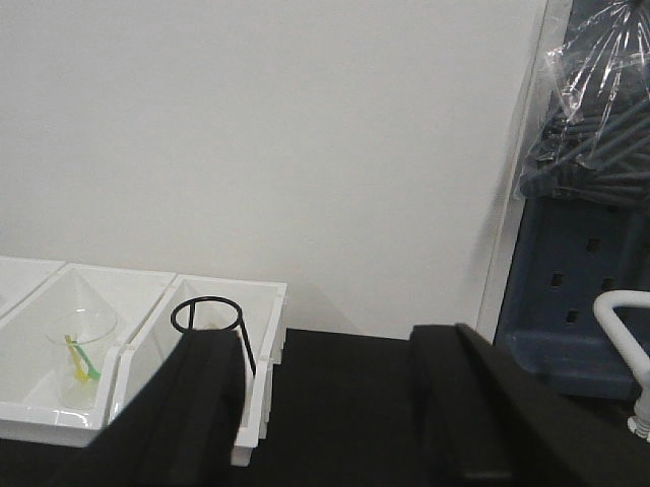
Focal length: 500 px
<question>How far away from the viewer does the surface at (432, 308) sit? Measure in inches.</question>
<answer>30.1</answer>
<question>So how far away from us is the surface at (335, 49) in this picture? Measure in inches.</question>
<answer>25.1</answer>
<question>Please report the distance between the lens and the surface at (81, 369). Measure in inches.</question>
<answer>24.2</answer>
